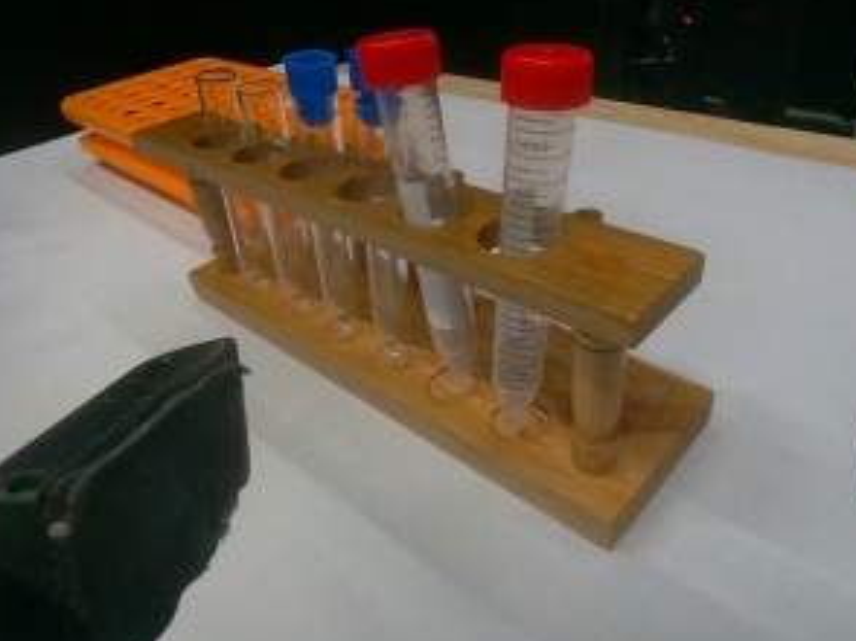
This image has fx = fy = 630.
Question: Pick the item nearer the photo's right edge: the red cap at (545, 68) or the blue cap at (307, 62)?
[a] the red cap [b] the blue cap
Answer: a

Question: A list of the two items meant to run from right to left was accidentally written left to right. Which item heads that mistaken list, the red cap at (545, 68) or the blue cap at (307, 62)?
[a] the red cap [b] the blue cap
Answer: b

